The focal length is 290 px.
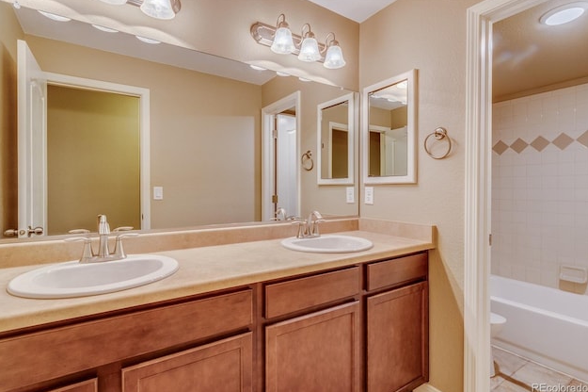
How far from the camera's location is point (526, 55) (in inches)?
84.5

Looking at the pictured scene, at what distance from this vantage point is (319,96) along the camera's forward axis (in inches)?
79.0

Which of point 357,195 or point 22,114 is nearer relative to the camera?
point 22,114

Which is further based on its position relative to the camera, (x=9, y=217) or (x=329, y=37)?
(x=329, y=37)

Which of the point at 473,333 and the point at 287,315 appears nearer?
the point at 287,315

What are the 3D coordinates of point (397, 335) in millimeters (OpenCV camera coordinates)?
(540, 730, 1509)

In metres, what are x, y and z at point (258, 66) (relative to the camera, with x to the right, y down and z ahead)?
(-0.21, -0.76, 1.69)

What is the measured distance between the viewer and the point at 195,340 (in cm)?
94

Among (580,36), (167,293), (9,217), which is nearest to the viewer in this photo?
(167,293)

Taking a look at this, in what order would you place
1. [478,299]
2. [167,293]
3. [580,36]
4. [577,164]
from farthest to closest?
[577,164] → [580,36] → [478,299] → [167,293]

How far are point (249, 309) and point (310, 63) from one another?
1572 mm

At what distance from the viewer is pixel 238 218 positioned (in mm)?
1685

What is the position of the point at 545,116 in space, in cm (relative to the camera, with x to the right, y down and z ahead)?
(236, -75, 272)

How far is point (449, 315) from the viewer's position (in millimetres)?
1574

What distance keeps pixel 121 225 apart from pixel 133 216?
7cm

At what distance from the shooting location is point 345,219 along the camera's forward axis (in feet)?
6.85

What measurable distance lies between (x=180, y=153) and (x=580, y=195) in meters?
3.30

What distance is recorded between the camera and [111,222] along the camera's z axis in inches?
51.9

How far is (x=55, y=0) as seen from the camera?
1.19 metres

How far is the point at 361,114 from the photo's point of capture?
213 centimetres

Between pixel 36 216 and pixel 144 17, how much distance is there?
1.02 metres

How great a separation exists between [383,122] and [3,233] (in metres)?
2.06

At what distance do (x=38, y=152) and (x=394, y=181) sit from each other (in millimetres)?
1850
